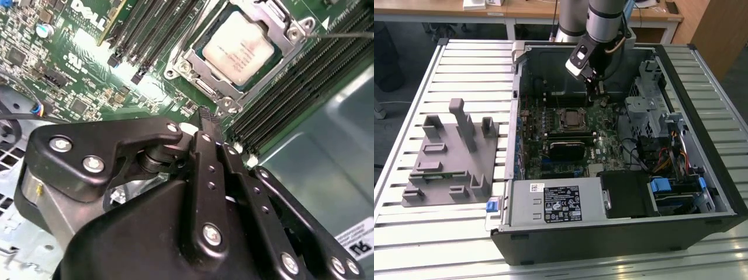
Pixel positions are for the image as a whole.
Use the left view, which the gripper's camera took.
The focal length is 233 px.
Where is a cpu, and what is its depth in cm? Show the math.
Position in the image: (242, 46)
Endpoints: (217, 29), (260, 67)
Span in pixels = √((260 − 217)² + (67 − 29)²) = 57 px
Real span ≈ 4.3 cm
Depth = focal length × real span / span in pixels = 233 × 4.3 / 57 = 17.6 cm
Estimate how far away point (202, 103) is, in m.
0.202
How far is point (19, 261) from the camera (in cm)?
18.4
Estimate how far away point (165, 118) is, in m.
0.118
